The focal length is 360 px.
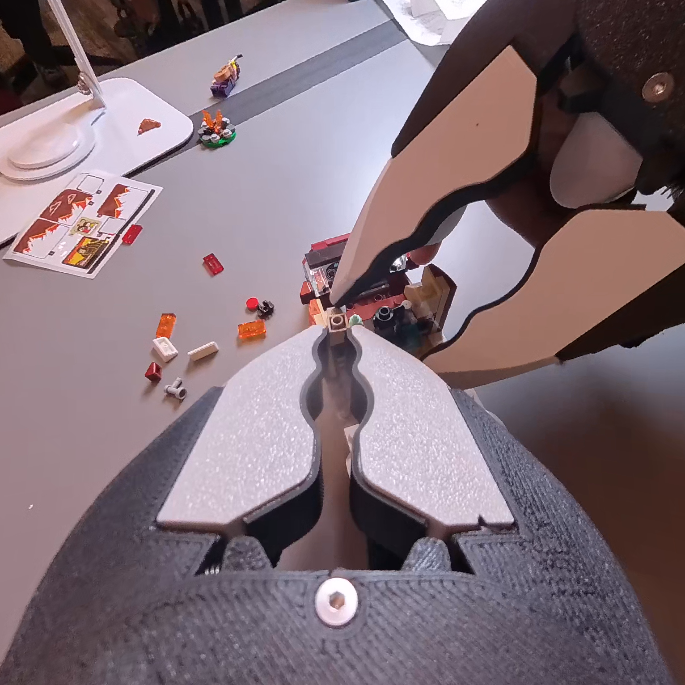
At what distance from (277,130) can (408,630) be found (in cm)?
36.6

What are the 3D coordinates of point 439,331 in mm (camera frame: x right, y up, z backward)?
(48, 5, -183)

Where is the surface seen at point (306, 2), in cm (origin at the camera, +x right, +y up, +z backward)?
(-4.6, 41.9, -46.0)

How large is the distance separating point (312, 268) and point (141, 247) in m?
0.163

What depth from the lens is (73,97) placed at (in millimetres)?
370

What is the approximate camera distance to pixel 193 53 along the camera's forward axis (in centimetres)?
41.3

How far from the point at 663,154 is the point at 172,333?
232 millimetres

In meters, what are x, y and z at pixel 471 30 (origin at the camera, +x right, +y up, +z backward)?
(0.036, 0.087, -0.105)

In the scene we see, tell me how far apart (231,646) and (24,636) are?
0.098 ft

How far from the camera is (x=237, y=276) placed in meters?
0.245

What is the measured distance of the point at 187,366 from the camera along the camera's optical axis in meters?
0.212

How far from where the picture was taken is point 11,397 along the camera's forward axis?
20.9 centimetres

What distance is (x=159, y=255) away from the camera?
26.0 centimetres

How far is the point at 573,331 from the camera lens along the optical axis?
0.102 meters

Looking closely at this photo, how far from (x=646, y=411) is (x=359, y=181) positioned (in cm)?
23.5

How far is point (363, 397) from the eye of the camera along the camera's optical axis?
0.097 m

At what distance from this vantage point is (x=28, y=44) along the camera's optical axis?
5.122 ft
